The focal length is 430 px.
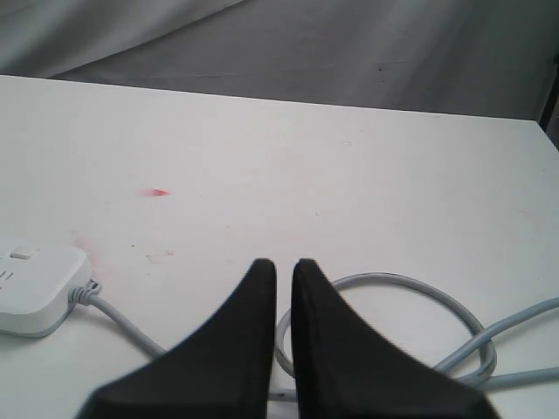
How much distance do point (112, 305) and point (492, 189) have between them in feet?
1.342

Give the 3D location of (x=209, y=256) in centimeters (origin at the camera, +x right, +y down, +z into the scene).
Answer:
(-6.2, 5.7, 38.4)

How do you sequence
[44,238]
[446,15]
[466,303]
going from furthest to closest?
[446,15] → [44,238] → [466,303]

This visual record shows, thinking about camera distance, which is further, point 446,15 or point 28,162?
point 446,15

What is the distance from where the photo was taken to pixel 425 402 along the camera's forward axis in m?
0.053

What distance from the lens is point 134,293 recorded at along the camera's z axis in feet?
1.134

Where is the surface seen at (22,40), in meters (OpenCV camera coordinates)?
(-0.690, -0.407, 1.170)

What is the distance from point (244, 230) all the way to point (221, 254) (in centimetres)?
3.9

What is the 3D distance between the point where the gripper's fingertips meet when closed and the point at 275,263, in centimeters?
26.0

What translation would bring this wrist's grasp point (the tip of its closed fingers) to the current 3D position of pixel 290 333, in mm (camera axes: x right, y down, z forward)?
(7, 71, 199)

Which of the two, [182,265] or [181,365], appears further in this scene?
[182,265]

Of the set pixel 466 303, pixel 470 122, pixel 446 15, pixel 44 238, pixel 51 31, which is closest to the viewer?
pixel 466 303

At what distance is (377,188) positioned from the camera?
1.582ft

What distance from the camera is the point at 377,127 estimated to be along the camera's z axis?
0.614 m

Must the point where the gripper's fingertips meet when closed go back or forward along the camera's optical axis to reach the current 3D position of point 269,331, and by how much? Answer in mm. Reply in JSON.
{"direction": "back", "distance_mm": 27}

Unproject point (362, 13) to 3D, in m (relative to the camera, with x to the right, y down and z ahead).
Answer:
(0.209, -0.447, 1.087)

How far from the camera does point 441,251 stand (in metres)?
0.399

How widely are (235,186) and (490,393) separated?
0.991 feet

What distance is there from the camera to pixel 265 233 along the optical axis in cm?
41.2

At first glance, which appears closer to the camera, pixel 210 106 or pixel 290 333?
pixel 290 333

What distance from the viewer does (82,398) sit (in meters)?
0.273

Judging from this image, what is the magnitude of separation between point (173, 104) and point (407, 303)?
1.535 ft

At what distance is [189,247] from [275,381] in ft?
0.500

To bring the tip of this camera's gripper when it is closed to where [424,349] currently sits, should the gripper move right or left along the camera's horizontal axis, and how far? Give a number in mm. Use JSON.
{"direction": "right", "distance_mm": 103}

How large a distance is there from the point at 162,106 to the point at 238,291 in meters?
0.602

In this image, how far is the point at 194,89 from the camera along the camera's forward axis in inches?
48.86

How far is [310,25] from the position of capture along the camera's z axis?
3.656 ft
